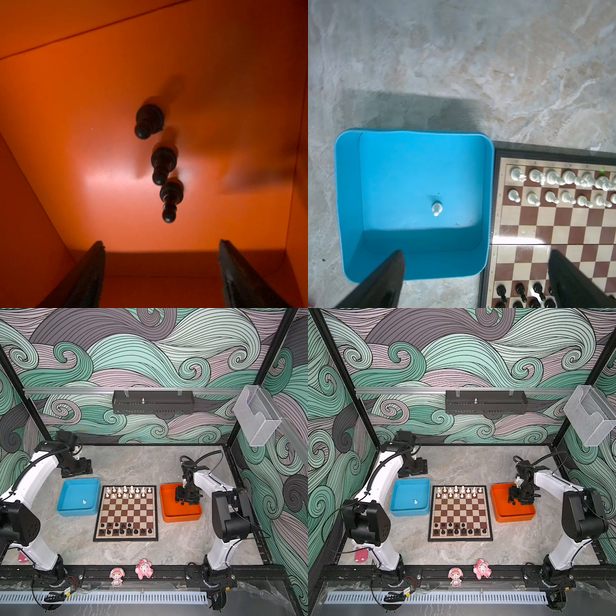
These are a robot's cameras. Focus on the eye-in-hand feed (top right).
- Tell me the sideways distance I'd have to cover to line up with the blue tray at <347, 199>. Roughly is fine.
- 16 cm to the left.
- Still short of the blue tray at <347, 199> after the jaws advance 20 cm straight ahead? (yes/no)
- No.
